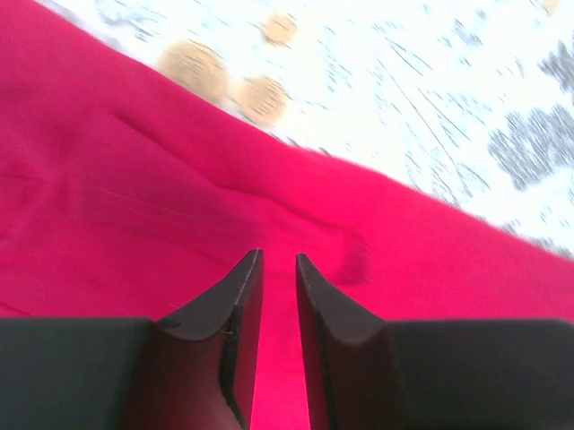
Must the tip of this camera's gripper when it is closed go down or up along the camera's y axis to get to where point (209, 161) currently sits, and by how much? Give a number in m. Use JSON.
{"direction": "up", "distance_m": 0.049}

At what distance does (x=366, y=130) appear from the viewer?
0.682 ft

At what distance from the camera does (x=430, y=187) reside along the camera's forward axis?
8.65 inches

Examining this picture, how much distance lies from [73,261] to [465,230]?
0.237 meters

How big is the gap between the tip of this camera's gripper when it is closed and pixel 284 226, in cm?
5.9

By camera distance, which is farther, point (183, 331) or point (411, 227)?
point (411, 227)

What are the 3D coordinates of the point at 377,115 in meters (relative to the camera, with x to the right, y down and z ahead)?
(0.057, -0.061, 0.207)

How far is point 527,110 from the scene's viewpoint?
0.720 ft

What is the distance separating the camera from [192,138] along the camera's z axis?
0.190m

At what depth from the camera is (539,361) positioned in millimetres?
31

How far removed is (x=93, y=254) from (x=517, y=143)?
266 mm

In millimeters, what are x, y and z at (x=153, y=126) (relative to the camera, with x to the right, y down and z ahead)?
(-67, -49, 187)

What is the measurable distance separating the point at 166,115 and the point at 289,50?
0.076 meters

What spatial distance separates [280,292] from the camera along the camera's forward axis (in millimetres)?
213

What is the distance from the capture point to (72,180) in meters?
0.187

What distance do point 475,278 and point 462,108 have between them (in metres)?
0.109

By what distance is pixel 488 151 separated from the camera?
0.221 m

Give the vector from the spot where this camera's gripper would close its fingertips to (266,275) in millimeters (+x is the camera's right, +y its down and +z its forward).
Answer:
(-6, 16, 58)

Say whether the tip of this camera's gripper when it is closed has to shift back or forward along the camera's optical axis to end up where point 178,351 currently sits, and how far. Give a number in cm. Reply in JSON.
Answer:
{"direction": "back", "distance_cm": 10.9}

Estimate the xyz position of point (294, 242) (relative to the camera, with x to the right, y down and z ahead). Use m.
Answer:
(0.009, 0.014, 0.208)

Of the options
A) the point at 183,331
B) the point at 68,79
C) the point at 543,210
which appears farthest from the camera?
the point at 543,210

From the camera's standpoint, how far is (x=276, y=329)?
0.216 metres

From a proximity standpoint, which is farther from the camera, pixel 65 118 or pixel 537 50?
pixel 537 50

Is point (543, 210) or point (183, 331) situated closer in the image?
point (183, 331)

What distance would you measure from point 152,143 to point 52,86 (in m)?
0.057

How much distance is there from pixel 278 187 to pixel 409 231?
0.087 metres

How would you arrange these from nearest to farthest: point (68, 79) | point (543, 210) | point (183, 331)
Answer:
1. point (183, 331)
2. point (68, 79)
3. point (543, 210)
